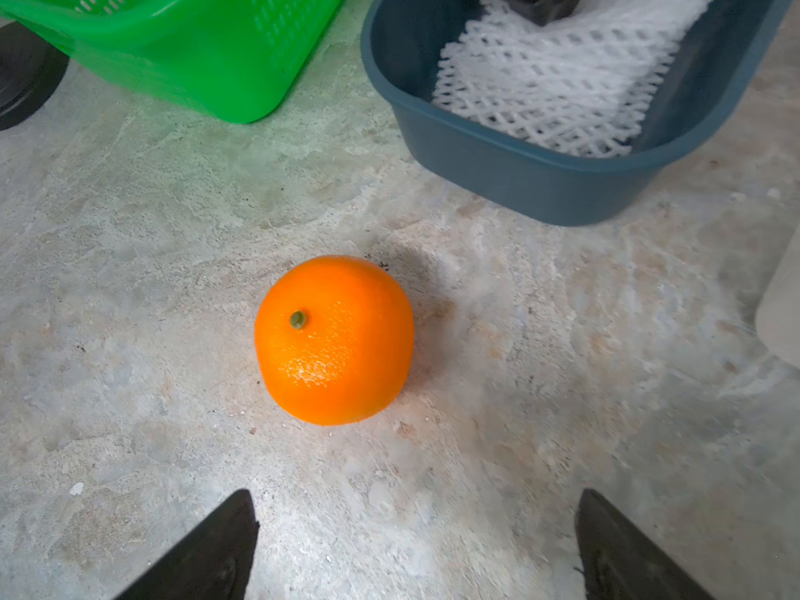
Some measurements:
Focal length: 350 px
### Which side edge of the frame is the green basket at (203, 38) farthest from: left or right? Answer in JSON.
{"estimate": "right"}

### For a person standing where the camera is and facing the same way, which hand, right or left, is farther from the blue bin at (560, 189)? Answer in JSON.
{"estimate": "left"}

